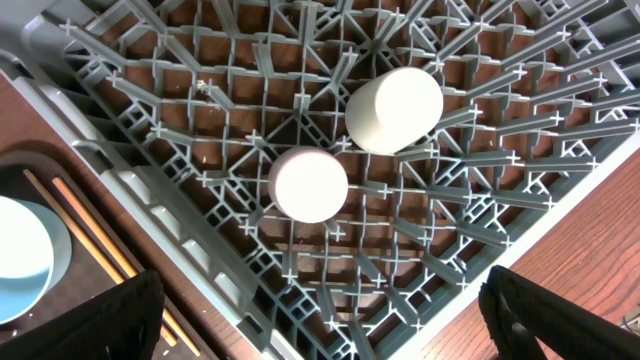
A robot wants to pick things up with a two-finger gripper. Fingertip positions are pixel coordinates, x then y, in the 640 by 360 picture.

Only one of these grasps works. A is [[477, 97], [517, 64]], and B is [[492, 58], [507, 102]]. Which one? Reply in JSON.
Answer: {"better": "B", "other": "slips"}

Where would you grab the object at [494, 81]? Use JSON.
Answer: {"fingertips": [[483, 69], [495, 99]]}

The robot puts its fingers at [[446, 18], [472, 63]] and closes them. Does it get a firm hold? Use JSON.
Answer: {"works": true}

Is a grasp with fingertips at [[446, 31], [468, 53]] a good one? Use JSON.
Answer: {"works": true}

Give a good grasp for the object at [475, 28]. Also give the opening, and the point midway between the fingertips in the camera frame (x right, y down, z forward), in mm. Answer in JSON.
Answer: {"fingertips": [[448, 30], [466, 55]], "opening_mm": 33, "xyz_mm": [148, -143, 341]}

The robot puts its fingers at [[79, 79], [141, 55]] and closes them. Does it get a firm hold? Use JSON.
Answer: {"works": false, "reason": "misses"}

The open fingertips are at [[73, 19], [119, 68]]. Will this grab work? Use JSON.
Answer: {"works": true}

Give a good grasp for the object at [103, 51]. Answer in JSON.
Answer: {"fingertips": [[83, 56], [114, 33]]}

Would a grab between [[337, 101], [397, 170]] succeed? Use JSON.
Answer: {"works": false, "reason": "slips"}

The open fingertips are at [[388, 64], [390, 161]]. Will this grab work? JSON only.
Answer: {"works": true}

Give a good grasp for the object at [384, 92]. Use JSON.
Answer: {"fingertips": [[370, 68], [409, 157]]}

